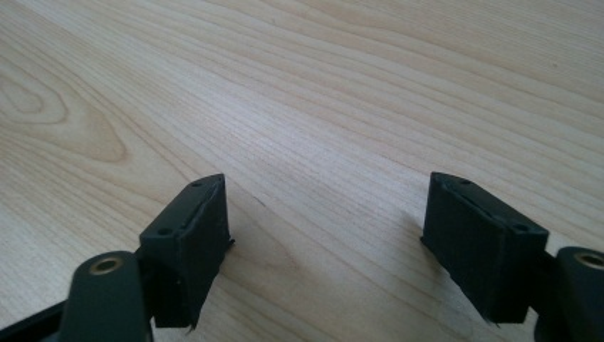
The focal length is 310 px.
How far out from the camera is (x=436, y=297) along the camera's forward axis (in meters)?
0.098

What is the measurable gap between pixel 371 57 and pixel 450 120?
4.9 cm

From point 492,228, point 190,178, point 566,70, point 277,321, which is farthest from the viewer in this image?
point 566,70

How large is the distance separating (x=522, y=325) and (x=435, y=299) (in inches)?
0.92

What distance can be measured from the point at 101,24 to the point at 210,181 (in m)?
0.142

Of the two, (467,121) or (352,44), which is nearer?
(467,121)

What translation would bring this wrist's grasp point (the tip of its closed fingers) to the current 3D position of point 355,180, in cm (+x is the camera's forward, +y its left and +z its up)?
(0.6, -1.2, 0.3)

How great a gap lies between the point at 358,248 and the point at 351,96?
69mm

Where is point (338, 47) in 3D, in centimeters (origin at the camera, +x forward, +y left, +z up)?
(15.6, -1.9, 6.2)

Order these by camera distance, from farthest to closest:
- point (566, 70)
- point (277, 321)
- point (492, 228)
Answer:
point (566, 70) → point (277, 321) → point (492, 228)

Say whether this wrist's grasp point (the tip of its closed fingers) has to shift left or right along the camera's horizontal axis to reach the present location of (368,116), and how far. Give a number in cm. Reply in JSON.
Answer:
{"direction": "right", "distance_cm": 2.0}

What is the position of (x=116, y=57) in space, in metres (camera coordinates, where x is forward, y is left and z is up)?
(0.152, 0.092, 0.056)

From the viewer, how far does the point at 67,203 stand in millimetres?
113

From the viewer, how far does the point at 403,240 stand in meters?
0.107

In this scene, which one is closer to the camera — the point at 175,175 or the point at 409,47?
the point at 175,175

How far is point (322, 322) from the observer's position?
94 mm

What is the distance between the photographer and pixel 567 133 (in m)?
0.130

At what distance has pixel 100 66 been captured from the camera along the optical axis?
14.9 centimetres

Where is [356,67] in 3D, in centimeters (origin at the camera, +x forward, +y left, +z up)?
(14.9, -2.7, 5.0)

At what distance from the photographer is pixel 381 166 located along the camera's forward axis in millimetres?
122

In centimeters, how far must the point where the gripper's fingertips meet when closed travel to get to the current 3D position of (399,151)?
3.6

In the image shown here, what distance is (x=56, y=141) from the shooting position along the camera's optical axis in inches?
4.97

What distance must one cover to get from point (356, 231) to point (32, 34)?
19.2 cm

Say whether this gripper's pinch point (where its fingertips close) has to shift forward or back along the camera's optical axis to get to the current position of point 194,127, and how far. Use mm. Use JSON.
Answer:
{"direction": "forward", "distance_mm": 18}

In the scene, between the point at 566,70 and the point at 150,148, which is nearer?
the point at 150,148

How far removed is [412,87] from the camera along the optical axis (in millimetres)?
143

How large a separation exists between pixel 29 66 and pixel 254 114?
0.115 metres
